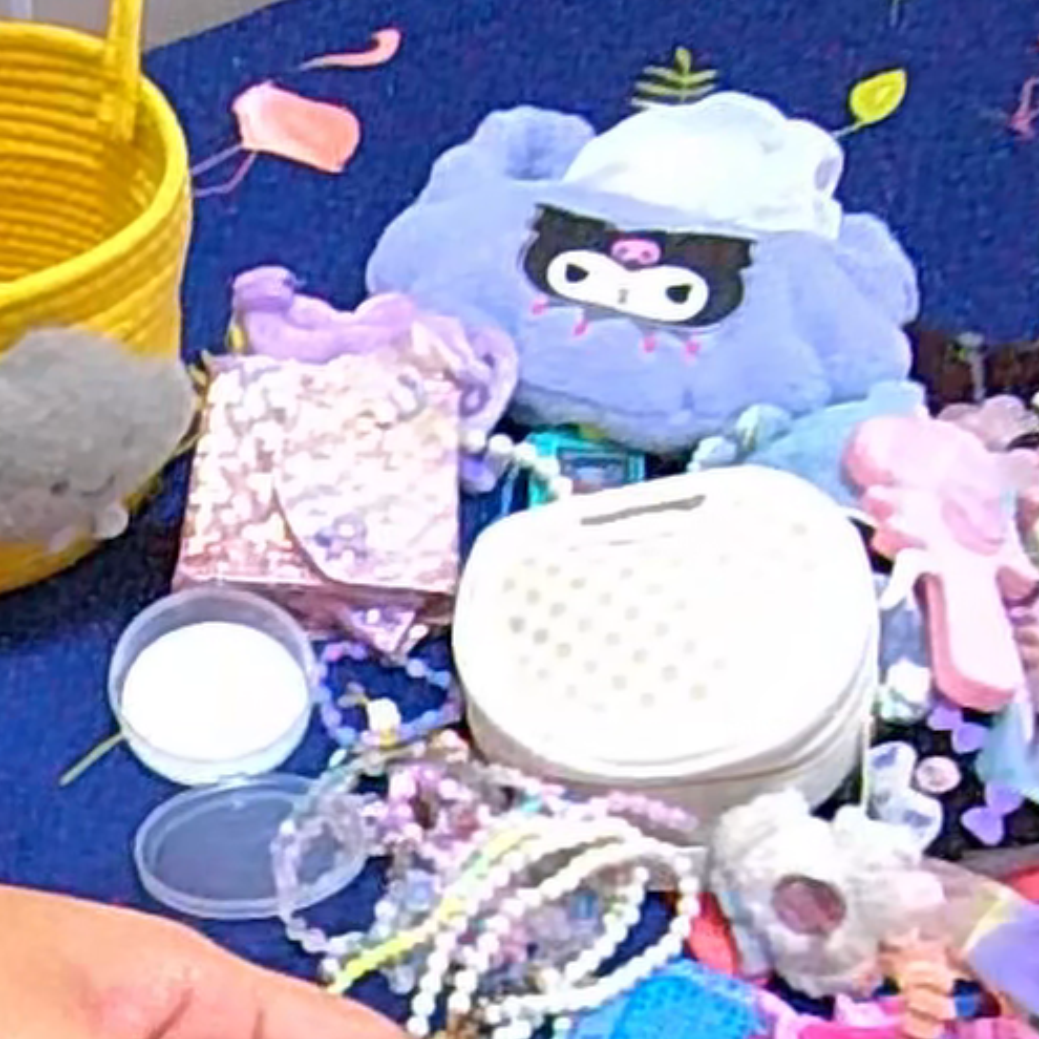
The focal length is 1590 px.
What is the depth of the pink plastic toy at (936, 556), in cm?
62.2
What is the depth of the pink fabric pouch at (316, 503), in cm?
70.4
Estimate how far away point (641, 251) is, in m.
0.767
